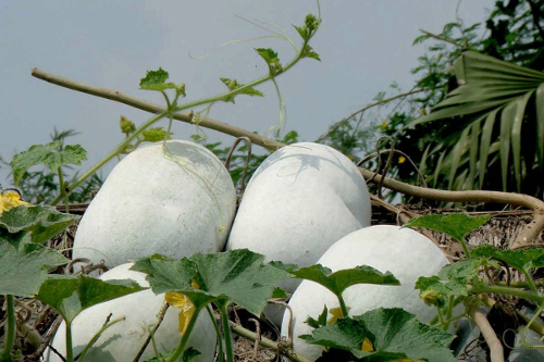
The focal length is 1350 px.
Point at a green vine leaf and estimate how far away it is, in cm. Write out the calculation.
Location: (215, 277)
Edge pixels: (132, 269), (288, 277)
Apparent size = √((288 − 132)² + (277 − 269)²) = 156 px
Actual size ≈ 20.2 cm
Depth = focal length × actual size ÷ apparent size = 1350 × 20.2 ÷ 156 = 174.8 cm
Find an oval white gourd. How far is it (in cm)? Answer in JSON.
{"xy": [130, 346], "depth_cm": 197.8}
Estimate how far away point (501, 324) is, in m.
2.279
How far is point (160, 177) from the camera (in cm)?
262.9
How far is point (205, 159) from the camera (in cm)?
272.4
